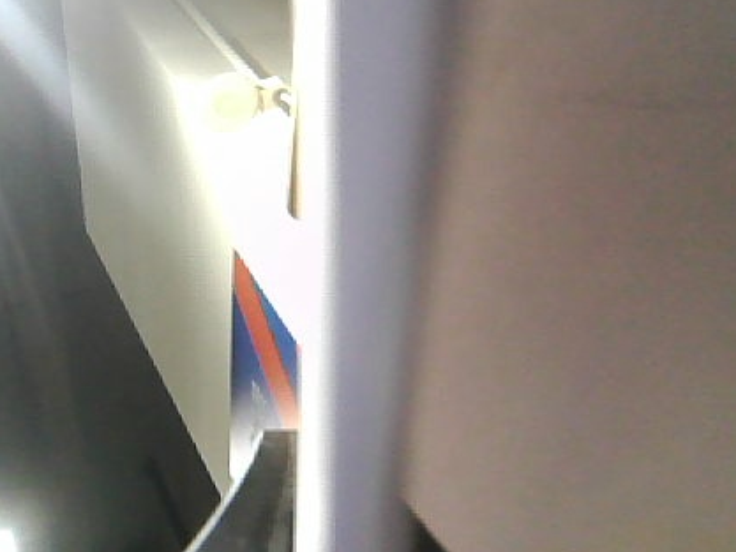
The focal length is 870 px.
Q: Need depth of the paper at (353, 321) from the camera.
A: Approximately 6 centimetres.
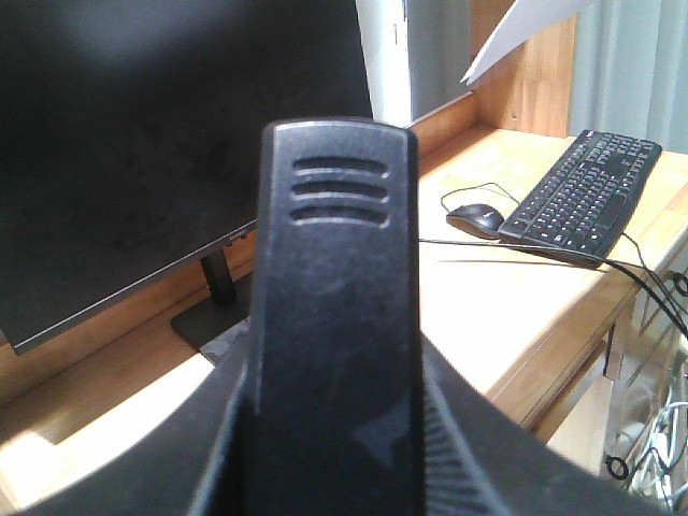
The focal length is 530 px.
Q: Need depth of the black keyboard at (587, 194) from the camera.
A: Approximately 87 centimetres.
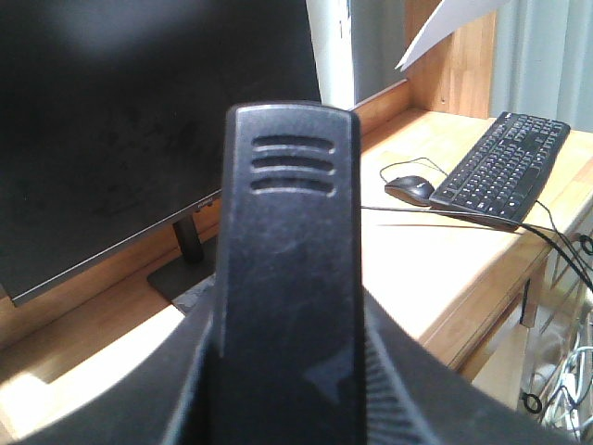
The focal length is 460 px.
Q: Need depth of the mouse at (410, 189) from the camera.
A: Approximately 85 centimetres.
